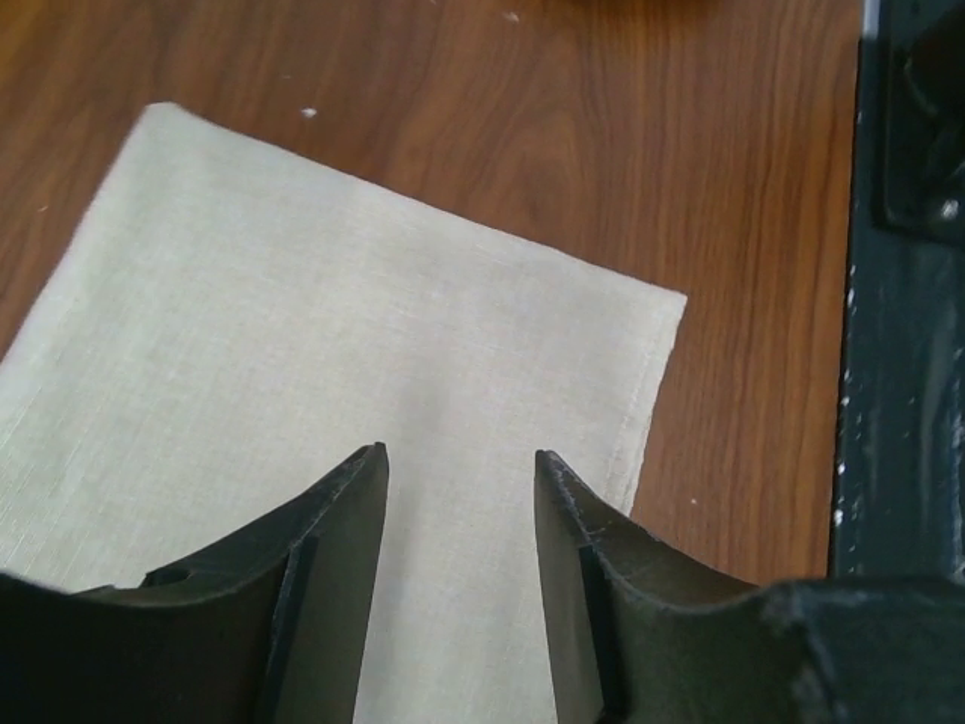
Robot, how far forward along the approach axis is the cloth seen at (x=252, y=315) from your fingertips? -> I'd say 9.9 centimeters.
Quick one: is the cloth seen at (x=252, y=315) leftward of the tool tip? True or false? -> True.
